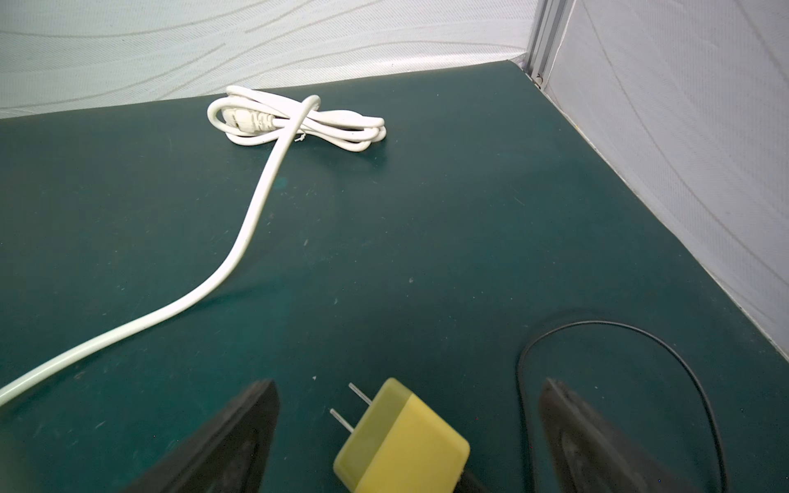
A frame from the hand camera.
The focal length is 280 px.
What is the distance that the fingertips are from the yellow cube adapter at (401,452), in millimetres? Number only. 35
